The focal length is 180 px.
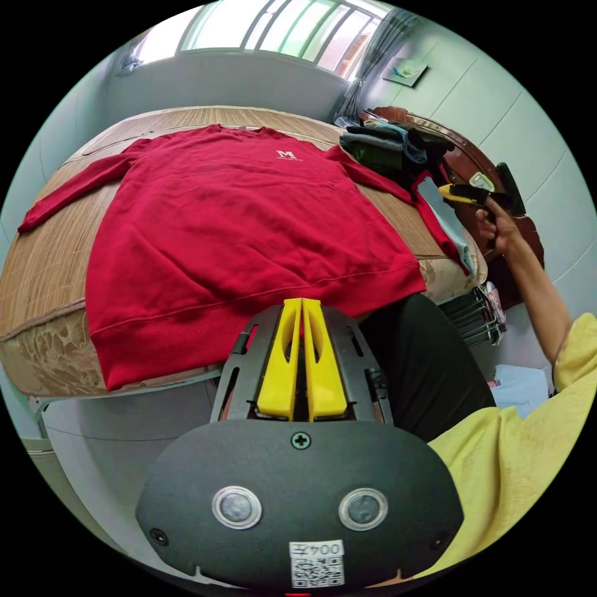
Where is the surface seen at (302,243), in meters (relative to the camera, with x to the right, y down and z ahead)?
(0.001, -0.085, 0.241)

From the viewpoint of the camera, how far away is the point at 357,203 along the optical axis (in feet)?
1.213

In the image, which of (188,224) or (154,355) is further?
(188,224)

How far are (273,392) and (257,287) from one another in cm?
13.8

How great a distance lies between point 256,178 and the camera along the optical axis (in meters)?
0.286

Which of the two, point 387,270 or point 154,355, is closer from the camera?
point 154,355

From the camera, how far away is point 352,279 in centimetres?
24.5

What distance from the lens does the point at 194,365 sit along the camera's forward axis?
0.489 ft

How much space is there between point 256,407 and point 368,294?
0.772 feet

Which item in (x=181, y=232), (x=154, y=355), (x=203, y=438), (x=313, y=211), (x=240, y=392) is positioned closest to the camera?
(x=203, y=438)

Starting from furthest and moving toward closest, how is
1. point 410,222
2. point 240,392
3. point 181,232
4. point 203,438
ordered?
point 410,222 > point 181,232 > point 240,392 > point 203,438

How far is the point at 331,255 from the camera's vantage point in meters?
0.243

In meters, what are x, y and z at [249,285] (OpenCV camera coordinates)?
(-0.057, -0.020, 0.185)

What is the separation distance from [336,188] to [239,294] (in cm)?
36.1

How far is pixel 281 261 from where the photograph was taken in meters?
0.216

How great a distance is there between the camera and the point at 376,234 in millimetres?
331

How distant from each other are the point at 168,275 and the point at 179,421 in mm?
603

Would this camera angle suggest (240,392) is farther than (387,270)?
No

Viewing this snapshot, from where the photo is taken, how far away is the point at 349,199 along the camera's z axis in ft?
1.190

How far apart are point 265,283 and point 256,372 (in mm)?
133

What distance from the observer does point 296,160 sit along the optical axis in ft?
1.281

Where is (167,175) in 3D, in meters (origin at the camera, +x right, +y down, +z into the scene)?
(-0.252, -0.240, 0.217)

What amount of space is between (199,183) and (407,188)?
0.910m
